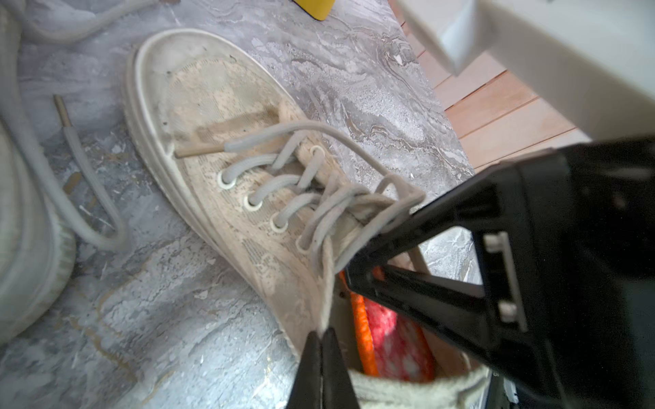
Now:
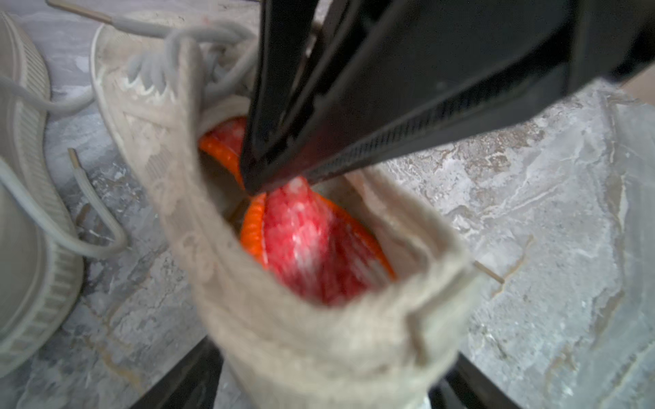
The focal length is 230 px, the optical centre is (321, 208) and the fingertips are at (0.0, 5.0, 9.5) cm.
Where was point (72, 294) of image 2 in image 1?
[67, 277]
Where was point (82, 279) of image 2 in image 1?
[74, 261]
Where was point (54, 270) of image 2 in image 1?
[58, 256]
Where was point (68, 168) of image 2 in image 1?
[52, 120]
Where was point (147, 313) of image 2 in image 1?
[140, 304]
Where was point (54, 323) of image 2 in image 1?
[47, 306]
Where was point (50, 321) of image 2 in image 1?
[47, 304]
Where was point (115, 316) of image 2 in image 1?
[107, 303]
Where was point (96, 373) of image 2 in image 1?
[84, 355]
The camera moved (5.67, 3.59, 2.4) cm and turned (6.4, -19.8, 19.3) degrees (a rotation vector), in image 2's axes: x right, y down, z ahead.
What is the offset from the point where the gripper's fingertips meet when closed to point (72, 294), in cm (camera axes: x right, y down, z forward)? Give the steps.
Same point in image 1: (67, 277)
Lens distortion: small
Without the rotation = (67, 277) rotated by (-6.4, 19.8, -19.3) degrees = (221, 340)
Parallax in x = 221 − 72 = 149 px
Pixels from centre = 221 − 321 = -100 px
Depth = (focal length × move right − pixels from centre × move ahead) ÷ parallax = (230 × 5.67 − (-100) × 2.4) ÷ 149 = (1304.1 − (-240)) ÷ 149 = 1544.1 ÷ 149 = 10.4 cm
Right of the camera ≈ -11.3 cm
Down from the camera ≈ 3.6 cm
Offset = (right, down, depth) − fingertips = (-11.3, 3.6, 10.4) − (0.0, 5.0, 9.5) = (-11.3, -1.4, 0.9) cm
Is that point where the fingertips would close? no
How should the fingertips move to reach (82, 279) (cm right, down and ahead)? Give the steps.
Same point in image 1: (74, 261)
Lens distortion: small
Without the rotation = (74, 261) rotated by (-6.4, 19.8, -19.3) degrees = (222, 326)
Parallax in x = 222 − 82 = 140 px
Pixels from centre = 222 − 321 = -99 px
Depth = (focal length × move right − pixels from centre × move ahead) ÷ parallax = (230 × 5.67 − (-99) × 2.4) ÷ 140 = (1304.1 − (-237.6)) ÷ 140 = 1541.7 ÷ 140 = 11.0 cm
Right of the camera ≈ -11.5 cm
Down from the camera ≈ 3.2 cm
Offset = (right, down, depth) − fingertips = (-11.5, 3.2, 11.0) − (0.0, 5.0, 9.5) = (-11.5, -1.8, 1.5) cm
Is that point where the fingertips would close? no
